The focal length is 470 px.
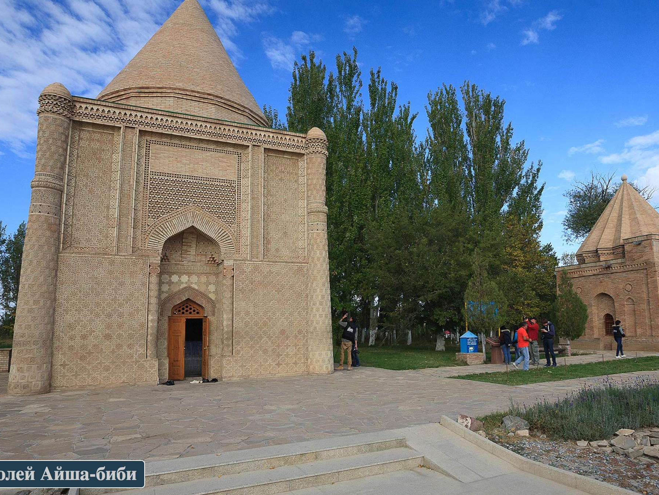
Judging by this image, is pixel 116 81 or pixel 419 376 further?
pixel 116 81

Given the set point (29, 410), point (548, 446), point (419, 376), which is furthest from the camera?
point (419, 376)

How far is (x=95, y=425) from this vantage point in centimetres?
712

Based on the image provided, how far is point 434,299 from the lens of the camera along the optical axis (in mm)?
21588

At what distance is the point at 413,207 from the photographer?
2508 cm

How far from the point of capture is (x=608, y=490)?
3804 mm

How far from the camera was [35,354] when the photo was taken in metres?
10.9

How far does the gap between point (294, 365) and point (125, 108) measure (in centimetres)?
807

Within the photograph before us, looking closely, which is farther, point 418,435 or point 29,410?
point 29,410

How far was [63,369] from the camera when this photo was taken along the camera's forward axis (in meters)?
11.3

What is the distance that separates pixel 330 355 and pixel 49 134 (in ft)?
28.8

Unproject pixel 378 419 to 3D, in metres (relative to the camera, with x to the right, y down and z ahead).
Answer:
(0.72, 2.51, 6.87)

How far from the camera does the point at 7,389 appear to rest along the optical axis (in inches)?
457

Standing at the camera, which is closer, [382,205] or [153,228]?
[153,228]

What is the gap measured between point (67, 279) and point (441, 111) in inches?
889

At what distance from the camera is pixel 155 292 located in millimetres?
12340

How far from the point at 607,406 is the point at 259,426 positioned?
4.71 m

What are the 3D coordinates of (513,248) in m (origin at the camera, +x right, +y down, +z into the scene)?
(10.10, 0.03, 24.95)

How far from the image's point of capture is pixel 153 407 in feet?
28.1

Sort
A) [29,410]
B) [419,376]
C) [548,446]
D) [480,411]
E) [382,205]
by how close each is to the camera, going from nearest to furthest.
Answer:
[548,446]
[480,411]
[29,410]
[419,376]
[382,205]

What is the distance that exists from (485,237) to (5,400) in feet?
58.1

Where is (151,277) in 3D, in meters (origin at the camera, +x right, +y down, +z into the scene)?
(-4.45, 0.76, 12.37)

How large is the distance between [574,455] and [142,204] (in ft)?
37.0
